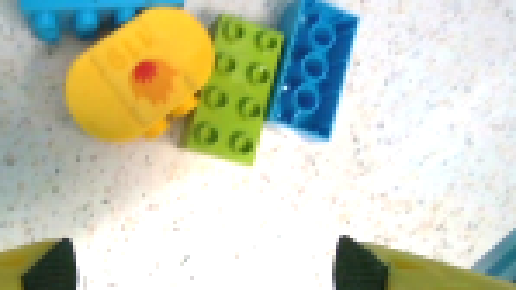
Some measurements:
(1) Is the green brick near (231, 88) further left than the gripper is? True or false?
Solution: False.
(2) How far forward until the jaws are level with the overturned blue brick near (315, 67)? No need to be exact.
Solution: 115 millimetres.
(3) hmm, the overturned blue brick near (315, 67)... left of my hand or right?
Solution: Right.
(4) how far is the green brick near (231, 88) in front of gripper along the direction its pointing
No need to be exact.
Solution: 98 millimetres.
